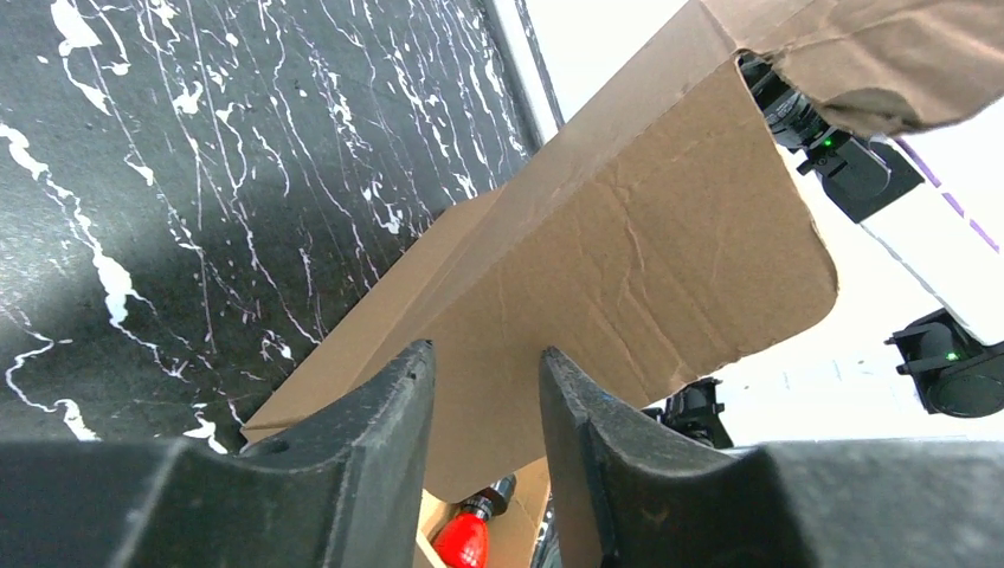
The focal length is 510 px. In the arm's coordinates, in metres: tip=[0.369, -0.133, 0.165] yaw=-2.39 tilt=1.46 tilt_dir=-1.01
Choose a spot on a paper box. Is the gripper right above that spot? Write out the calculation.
Paper box: pixel (639, 257)
Where the gripper would land: (463, 354)
Gap right in the image ≈ 0.003 m
Gap up in the image ≈ 0.019 m
Image right, in the arm's axes = (cos(yaw), sin(yaw)) = (cos(-2.39), sin(-2.39)) = (-0.731, -0.683)
Image up, in the arm's axes = (-sin(yaw), cos(yaw)) = (0.683, -0.731)
Move = gap right · image right + gap up · image up = 0.003 · (-0.731, -0.683) + 0.019 · (0.683, -0.731) = (0.011, -0.016) m
Target = tip + move = (0.369, -0.133) + (0.011, -0.016) = (0.380, -0.149) m
Distance to move = √(0.011² + (-0.016)²) = 0.019 m
Lined up (within 0.02 m)? 0.019 < 0.02, so yes
